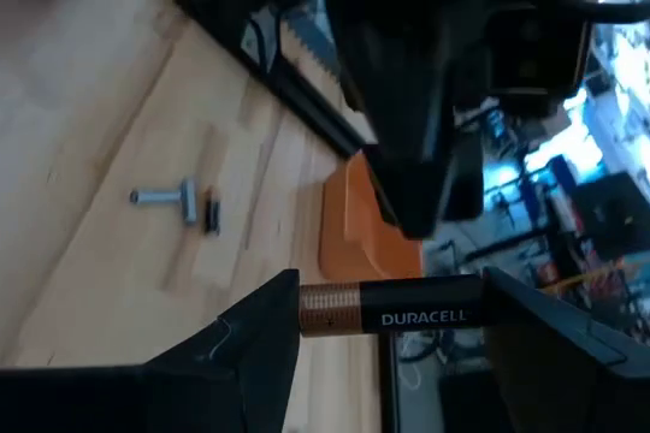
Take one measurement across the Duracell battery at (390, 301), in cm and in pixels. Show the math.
Real size ≈ 1.2 cm
Endpoints: (389, 281), (392, 331)
Size in the image = sqrt((392 - 389)^2 + (331 - 281)^2) = 50 px
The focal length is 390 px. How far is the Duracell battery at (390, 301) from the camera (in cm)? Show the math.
Distance = focal length * real size / size in the image = 390 * 1.2 / 50 = 9.4 cm
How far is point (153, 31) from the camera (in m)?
0.41
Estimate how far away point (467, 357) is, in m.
2.67
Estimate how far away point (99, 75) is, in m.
0.33
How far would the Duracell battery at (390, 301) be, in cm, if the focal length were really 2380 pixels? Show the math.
Distance = focal length * real size / size in the image = 2380 * 1.2 / 50 = 57.1 cm
